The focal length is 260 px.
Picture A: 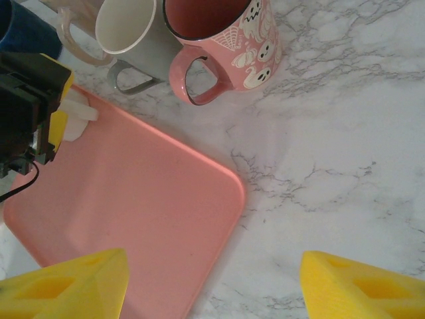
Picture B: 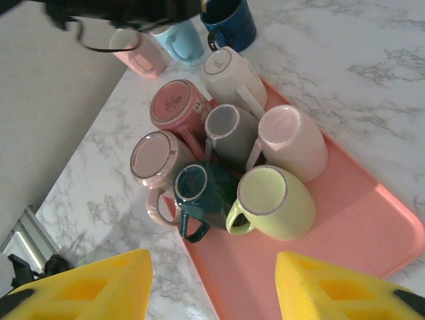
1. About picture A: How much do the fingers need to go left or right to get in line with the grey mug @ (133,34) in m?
left 0.097m
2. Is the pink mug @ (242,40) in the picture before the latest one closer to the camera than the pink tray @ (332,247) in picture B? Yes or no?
yes
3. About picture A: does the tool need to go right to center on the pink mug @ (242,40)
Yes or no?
yes
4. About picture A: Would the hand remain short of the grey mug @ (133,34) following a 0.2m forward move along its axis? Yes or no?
yes
